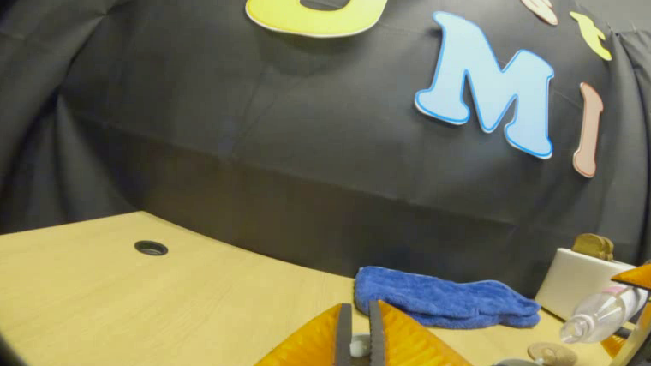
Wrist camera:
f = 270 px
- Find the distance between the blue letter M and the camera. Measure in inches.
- ~21.1 inches.
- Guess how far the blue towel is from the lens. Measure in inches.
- ~15.6 inches.
